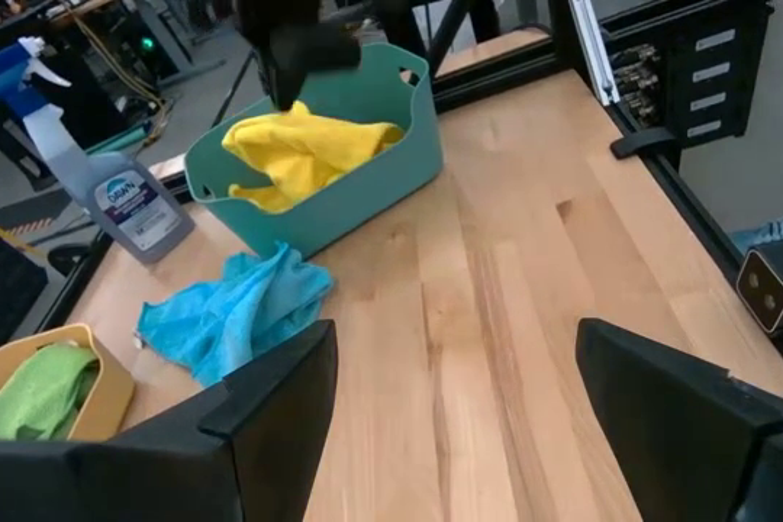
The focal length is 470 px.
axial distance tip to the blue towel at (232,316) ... 28.1 cm
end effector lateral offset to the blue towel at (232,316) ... 17.2 cm left
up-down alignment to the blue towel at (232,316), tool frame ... 13.0 cm down
